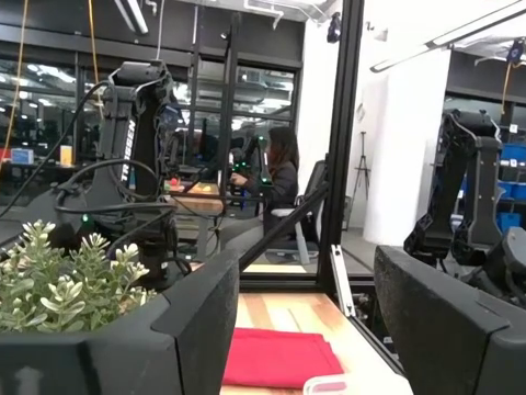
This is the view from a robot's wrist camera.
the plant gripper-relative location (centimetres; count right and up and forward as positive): [-11.2, -4.2, +4.5]
